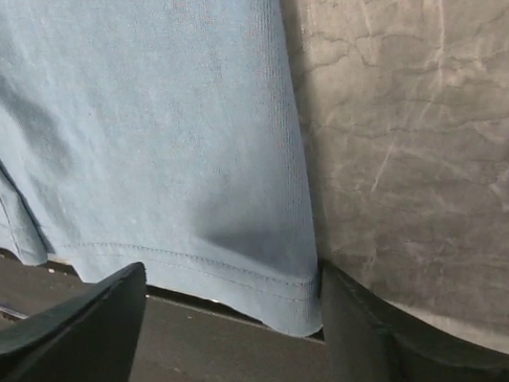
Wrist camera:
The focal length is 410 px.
How far is the cloth seen at (x=129, y=103) in front of your fingers, counting only the gripper's forward direction?
4.2 cm
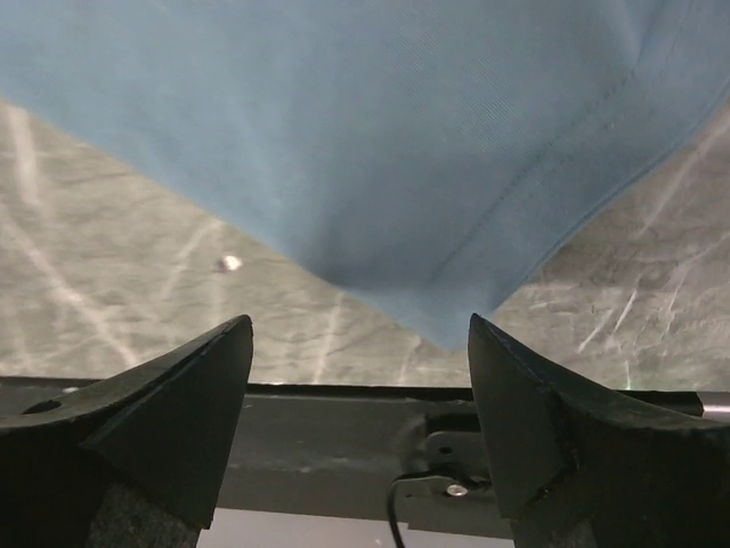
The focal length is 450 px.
How far is the cloth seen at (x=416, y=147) in front of your fingers, counting only the gripper's forward direction?
4.0 cm
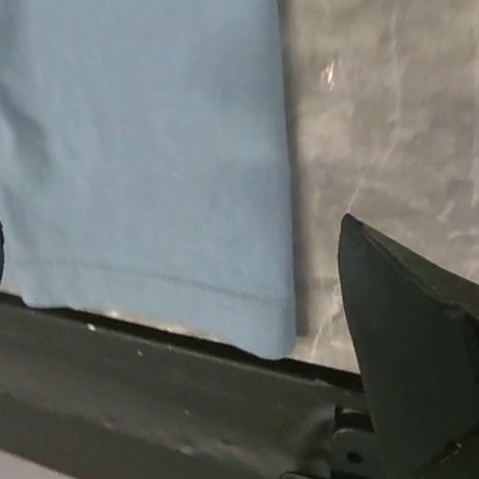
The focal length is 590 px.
How far is the cloth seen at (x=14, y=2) in front of your fingers, counting only the gripper's forward direction?
11.2 cm
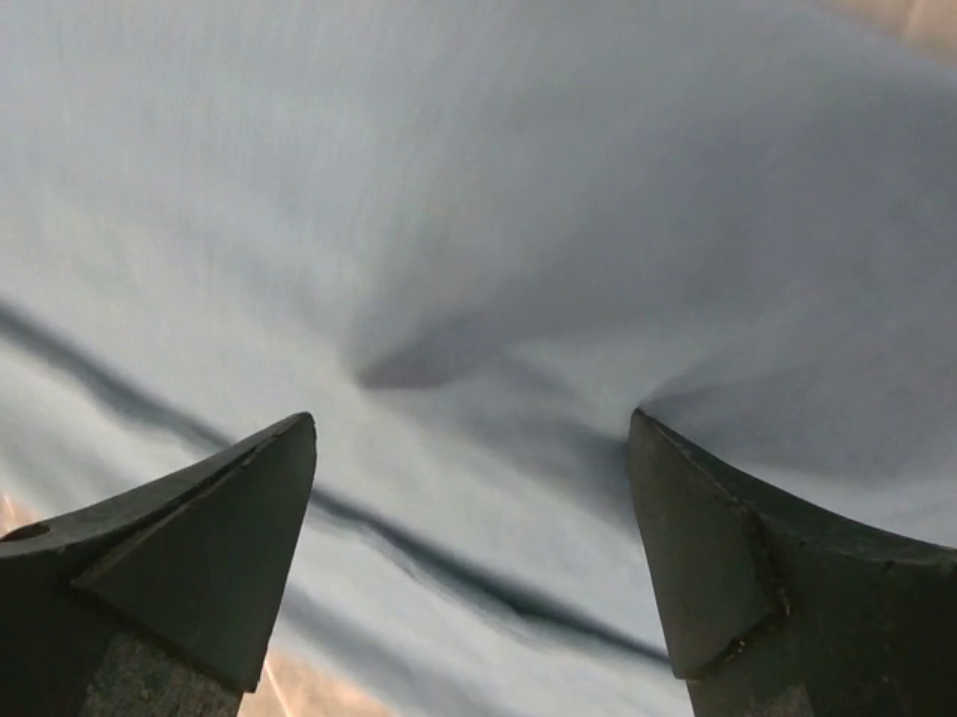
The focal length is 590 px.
How far is the cloth seen at (x=459, y=230) in front of your fingers, counting only the gripper's forward direction?
3.0 cm
